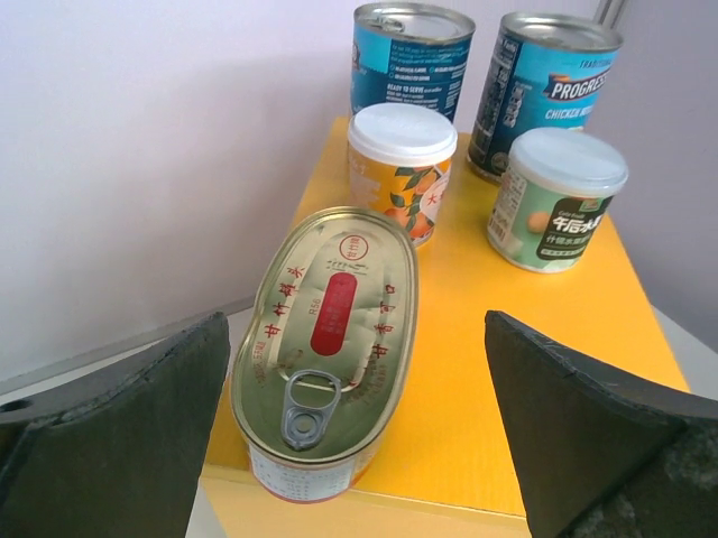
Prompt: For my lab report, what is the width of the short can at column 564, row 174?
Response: About 2.4 inches across.

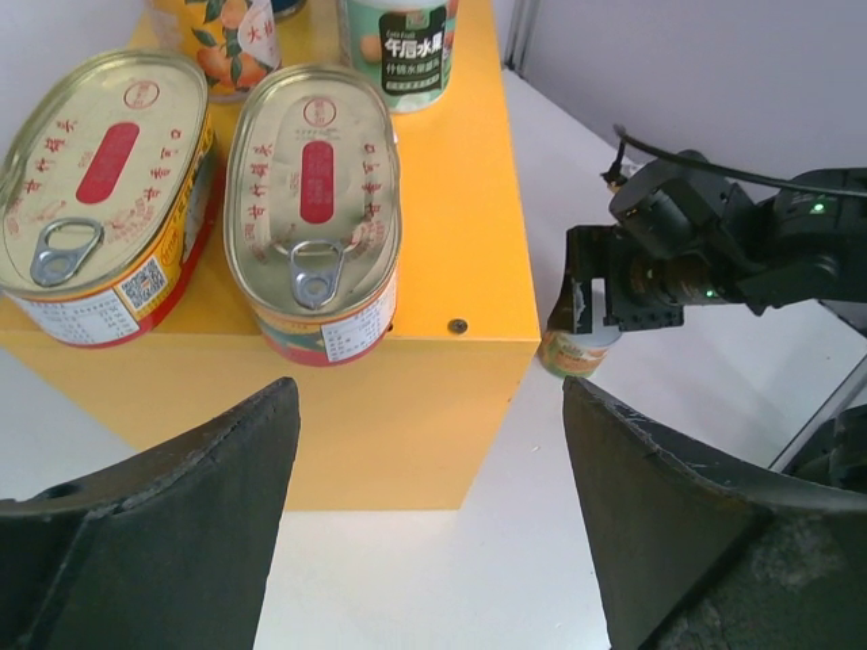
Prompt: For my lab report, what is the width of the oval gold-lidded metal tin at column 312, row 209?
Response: About 2.7 inches across.

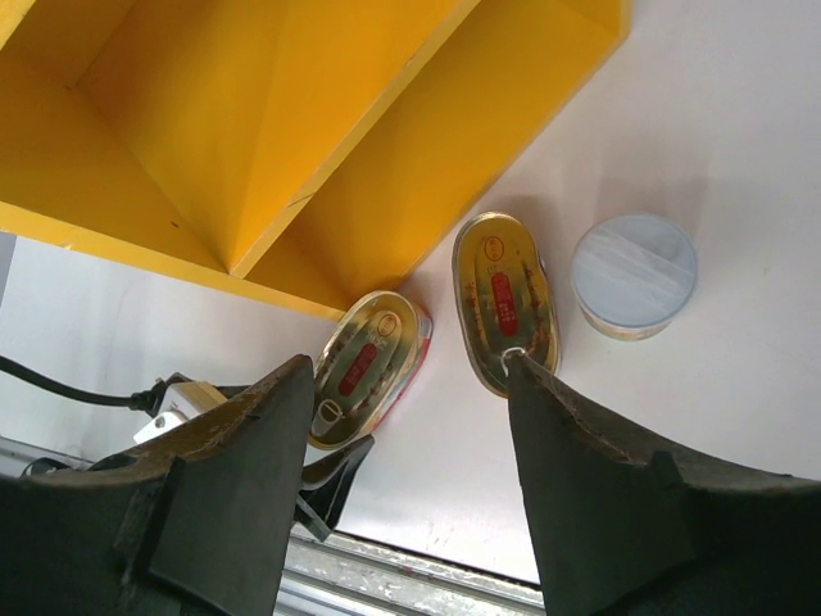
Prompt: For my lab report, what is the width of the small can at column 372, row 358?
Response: About 3.0 inches across.

